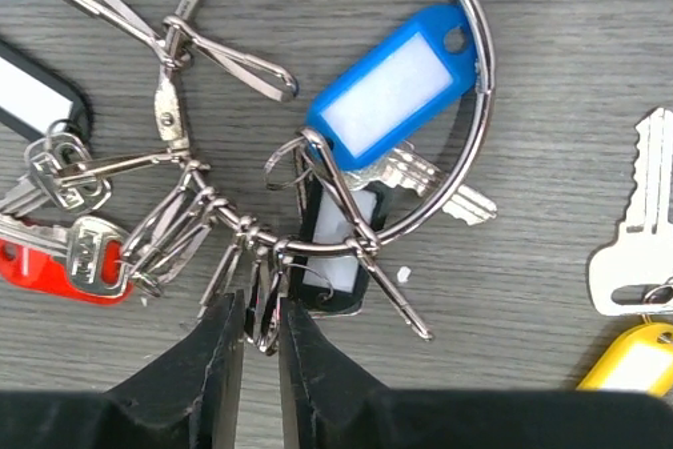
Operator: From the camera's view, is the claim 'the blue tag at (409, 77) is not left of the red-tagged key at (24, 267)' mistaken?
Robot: No
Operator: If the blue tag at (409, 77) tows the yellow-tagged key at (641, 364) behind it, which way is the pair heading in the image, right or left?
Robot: Left
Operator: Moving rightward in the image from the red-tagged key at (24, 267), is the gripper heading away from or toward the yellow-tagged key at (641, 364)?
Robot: Toward
